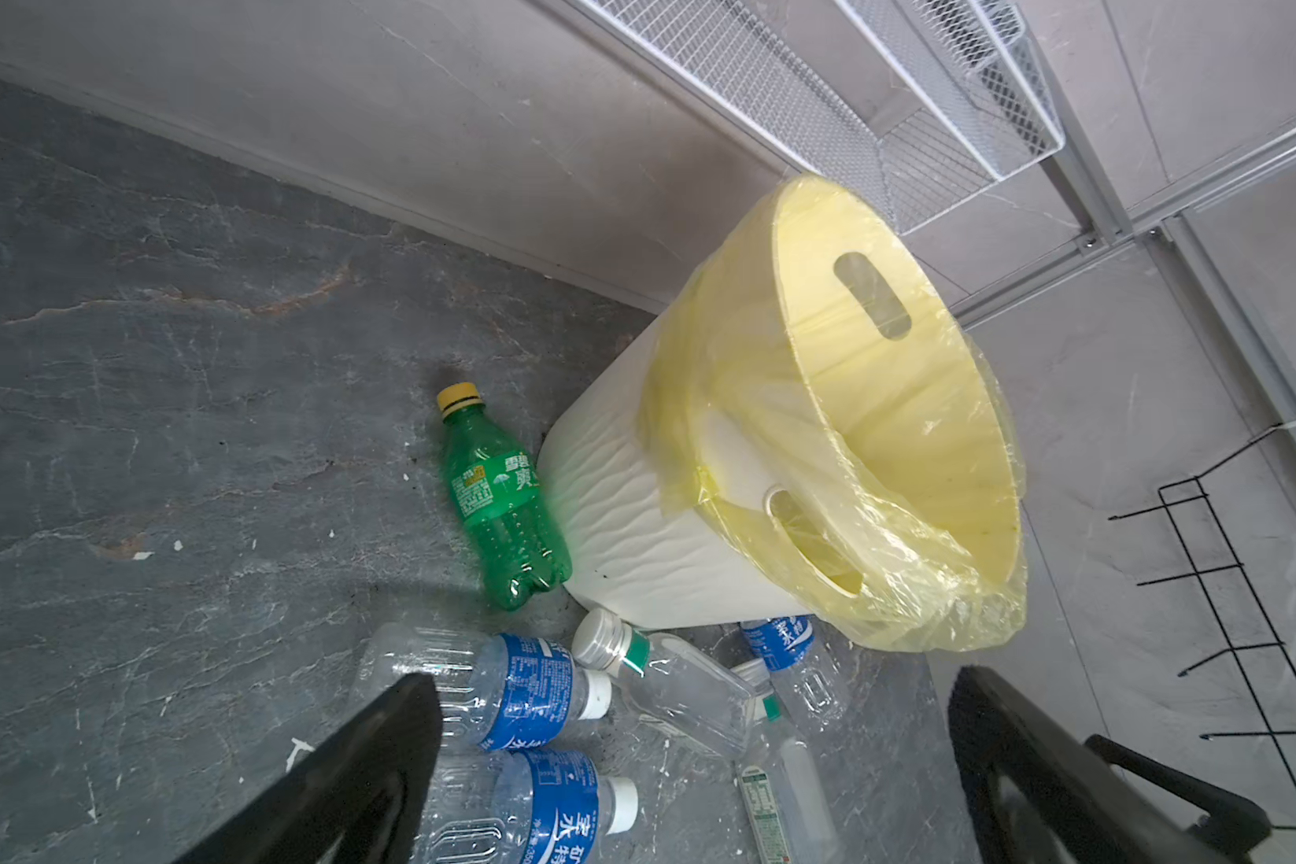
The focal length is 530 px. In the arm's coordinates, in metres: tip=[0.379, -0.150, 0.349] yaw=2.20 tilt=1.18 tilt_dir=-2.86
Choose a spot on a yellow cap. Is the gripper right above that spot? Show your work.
Yellow cap: at (455, 396)
Going straight down, the gripper lands at: (325, 765)
Offset right in the picture ≈ 0.004 m
Offset up in the picture ≈ 0.218 m
Picture right, in the arm's axes = (cos(yaw), sin(yaw)) = (cos(2.20), sin(2.20)) = (-0.589, 0.808)
Picture up, in the arm's axes = (-sin(yaw), cos(yaw)) = (-0.808, -0.589)
Move = offset right · picture right + offset up · picture up = 0.004 · (-0.589, 0.808) + 0.218 · (-0.808, -0.589) = (-0.179, -0.125) m
Goal = tip + move = (0.379, -0.150) + (-0.179, -0.125) = (0.200, -0.275) m
Distance to move = √((-0.179)² + (-0.125)²) = 0.218 m
Lined up (within 0.02 m)? 0.218 ≥ 0.02, so no
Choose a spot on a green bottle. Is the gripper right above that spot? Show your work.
Green bottle: at (491, 481)
Going straight down, the gripper lands at: (325, 765)
Offset right in the picture ≈ 0.039 m
Offset up in the picture ≈ 0.157 m
Picture right, in the arm's axes = (cos(yaw), sin(yaw)) = (cos(2.20), sin(2.20)) = (-0.589, 0.808)
Picture up, in the arm's axes = (-sin(yaw), cos(yaw)) = (-0.808, -0.589)
Move = offset right · picture right + offset up · picture up = 0.039 · (-0.589, 0.808) + 0.157 · (-0.808, -0.589) = (-0.150, -0.061) m
Goal = tip + move = (0.379, -0.150) + (-0.150, -0.061) = (0.229, -0.211) m
Distance to move = √((-0.150)² + (-0.061)²) = 0.162 m
Lined up (within 0.02 m)? 0.162 ≥ 0.02, so no
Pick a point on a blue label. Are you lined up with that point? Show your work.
Blue label: at (538, 681)
Going straight down, the gripper lands at: (325, 765)
Offset right in the picture ≈ 0.095 m
Offset up in the picture ≈ 0.041 m
Picture right, in the arm's axes = (cos(yaw), sin(yaw)) = (cos(2.20), sin(2.20)) = (-0.589, 0.808)
Picture up, in the arm's axes = (-sin(yaw), cos(yaw)) = (-0.808, -0.589)
Move = offset right · picture right + offset up · picture up = 0.095 · (-0.589, 0.808) + 0.041 · (-0.808, -0.589) = (-0.089, 0.053) m
Goal = tip + move = (0.379, -0.150) + (-0.089, 0.053) = (0.290, -0.097) m
Distance to move = √((-0.089)² + 0.053²) = 0.104 m
Lined up (within 0.02 m)? 0.104 ≥ 0.02, so no
